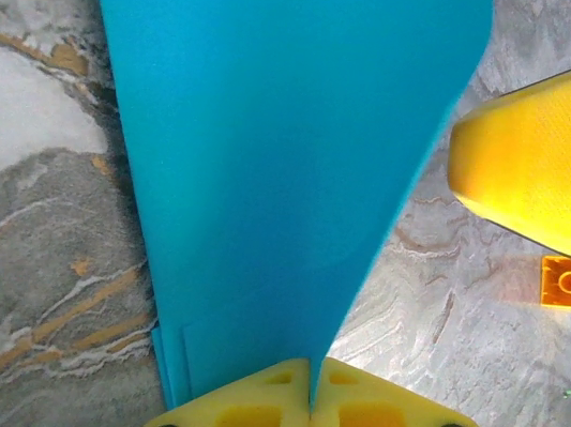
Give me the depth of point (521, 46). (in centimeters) roughly 24.5 cm
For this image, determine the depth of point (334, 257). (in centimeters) roughly 9.9 cm
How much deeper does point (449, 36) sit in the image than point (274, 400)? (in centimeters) roughly 4.3 cm
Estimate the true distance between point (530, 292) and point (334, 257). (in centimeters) roughly 19.9 cm
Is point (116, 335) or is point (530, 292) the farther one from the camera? point (530, 292)
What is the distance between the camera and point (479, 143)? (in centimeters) roughly 9.0 cm
